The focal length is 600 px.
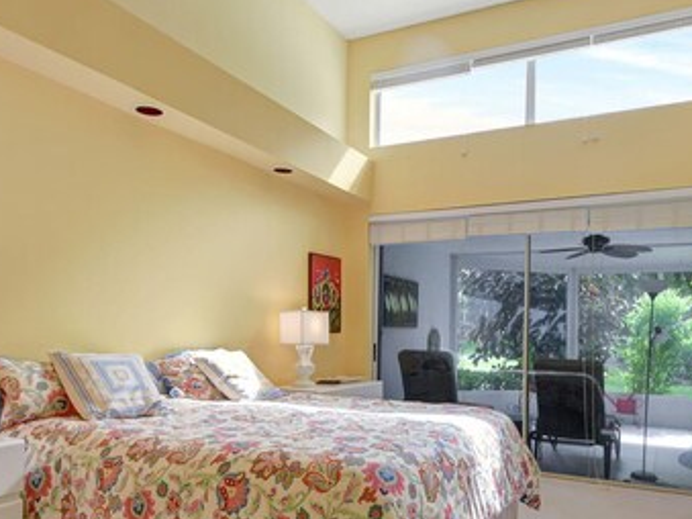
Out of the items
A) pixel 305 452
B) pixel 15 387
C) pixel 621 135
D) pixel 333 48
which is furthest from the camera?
pixel 333 48

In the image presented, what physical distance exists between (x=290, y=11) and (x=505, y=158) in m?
2.07

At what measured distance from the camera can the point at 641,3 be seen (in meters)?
4.60

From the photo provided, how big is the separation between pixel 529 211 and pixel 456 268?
0.79m

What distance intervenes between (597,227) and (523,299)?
31.3 inches

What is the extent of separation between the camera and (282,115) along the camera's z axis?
431 centimetres

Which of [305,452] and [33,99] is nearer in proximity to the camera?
[305,452]

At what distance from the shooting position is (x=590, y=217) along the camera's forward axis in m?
4.66

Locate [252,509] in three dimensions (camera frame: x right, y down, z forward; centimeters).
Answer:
(-30, 81, 185)

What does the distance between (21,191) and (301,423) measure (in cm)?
182

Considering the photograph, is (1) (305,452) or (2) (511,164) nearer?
(1) (305,452)

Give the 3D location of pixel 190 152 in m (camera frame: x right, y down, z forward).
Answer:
(-1.01, -0.69, 4.04)

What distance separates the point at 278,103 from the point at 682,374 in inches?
139

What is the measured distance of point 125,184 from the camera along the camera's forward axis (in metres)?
3.58

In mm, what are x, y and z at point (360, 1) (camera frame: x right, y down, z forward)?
(125, -2077, 5100)

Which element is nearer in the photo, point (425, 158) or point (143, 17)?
point (143, 17)

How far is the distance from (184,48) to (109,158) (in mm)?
752

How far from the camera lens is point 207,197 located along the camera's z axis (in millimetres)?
4148

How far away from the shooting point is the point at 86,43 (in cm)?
301

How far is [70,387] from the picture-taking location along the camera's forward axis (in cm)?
277

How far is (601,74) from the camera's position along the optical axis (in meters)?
4.75

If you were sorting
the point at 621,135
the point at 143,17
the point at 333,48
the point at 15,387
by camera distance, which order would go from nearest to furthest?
the point at 15,387, the point at 143,17, the point at 621,135, the point at 333,48

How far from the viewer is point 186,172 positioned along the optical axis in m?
4.00
